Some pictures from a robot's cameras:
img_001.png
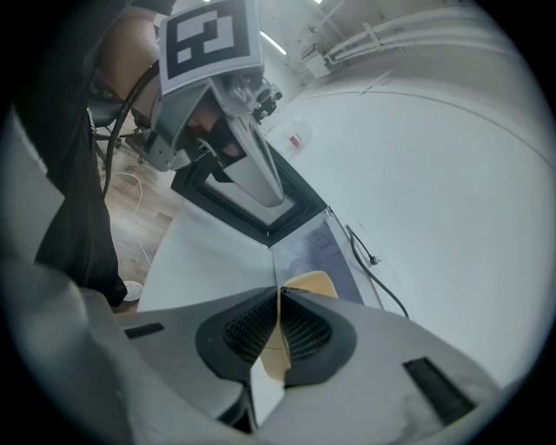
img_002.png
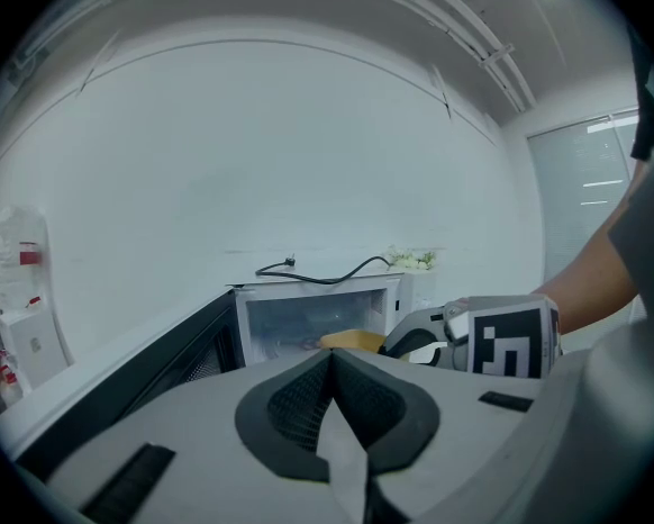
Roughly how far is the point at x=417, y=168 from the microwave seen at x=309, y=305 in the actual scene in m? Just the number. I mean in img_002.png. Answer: 0.862
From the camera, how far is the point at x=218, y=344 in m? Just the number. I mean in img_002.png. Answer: 0.193
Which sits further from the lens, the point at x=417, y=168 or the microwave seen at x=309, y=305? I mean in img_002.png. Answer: point at x=417, y=168
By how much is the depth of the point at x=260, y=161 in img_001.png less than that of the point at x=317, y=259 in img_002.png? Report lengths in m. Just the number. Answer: 0.510
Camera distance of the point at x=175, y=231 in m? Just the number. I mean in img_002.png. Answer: 0.483
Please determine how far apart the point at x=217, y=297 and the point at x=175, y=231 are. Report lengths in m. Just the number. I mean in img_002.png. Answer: 0.519
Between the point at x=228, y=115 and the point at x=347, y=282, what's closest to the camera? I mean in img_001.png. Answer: point at x=228, y=115
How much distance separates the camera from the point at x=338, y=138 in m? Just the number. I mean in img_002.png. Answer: 0.633
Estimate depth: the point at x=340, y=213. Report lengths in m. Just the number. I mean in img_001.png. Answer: 0.692
